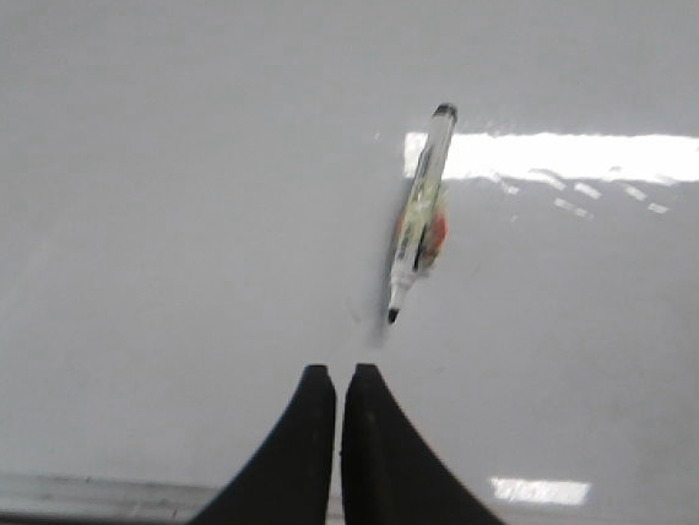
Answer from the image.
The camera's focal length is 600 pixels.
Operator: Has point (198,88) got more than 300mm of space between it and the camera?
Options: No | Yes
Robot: Yes
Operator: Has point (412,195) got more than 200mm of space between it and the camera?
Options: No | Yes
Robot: Yes
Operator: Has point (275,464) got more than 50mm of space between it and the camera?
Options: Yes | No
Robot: Yes
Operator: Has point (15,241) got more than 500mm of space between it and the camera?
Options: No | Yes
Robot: No
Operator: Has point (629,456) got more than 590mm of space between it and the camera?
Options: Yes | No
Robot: No
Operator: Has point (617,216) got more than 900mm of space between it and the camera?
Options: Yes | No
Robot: No
